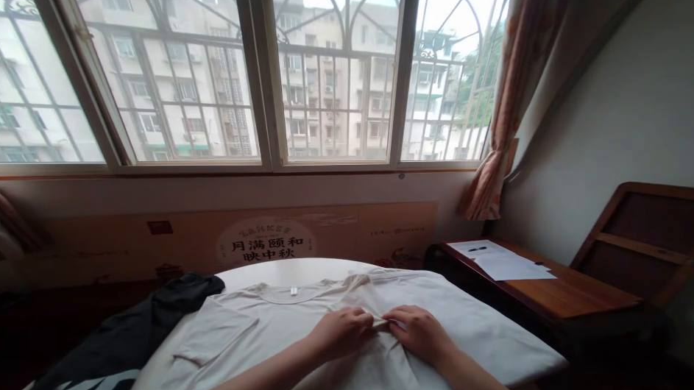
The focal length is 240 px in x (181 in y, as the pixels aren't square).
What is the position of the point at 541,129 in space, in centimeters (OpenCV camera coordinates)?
(111.3, -48.6, 143.9)

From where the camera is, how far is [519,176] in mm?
1528

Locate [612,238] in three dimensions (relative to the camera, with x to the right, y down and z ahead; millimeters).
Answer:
(1297, 289, 1150)

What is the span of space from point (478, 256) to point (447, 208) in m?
0.559

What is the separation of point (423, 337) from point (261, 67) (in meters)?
1.456

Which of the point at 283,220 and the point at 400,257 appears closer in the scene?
the point at 283,220

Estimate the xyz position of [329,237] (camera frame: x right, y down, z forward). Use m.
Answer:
(-0.120, 0.380, 1.516)

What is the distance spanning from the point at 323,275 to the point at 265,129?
1.018 m

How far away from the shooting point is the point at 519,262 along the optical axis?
3.909ft

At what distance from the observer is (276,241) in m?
1.463

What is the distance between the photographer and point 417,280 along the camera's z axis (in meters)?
0.591

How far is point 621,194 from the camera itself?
3.617 feet

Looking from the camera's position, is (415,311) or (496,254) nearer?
(415,311)

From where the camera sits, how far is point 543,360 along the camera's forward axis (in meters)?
0.343

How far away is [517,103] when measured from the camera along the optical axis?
4.777 feet

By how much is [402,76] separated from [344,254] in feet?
4.790

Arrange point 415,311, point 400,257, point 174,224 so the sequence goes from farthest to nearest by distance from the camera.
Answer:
point 400,257 → point 174,224 → point 415,311

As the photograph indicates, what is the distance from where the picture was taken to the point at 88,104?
1.055 metres

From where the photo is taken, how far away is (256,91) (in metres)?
1.218

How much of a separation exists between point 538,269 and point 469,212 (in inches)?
24.45

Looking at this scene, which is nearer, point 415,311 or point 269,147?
point 415,311

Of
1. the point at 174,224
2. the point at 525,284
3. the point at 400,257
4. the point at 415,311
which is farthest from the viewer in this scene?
the point at 400,257

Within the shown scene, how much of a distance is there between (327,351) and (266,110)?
4.292 feet
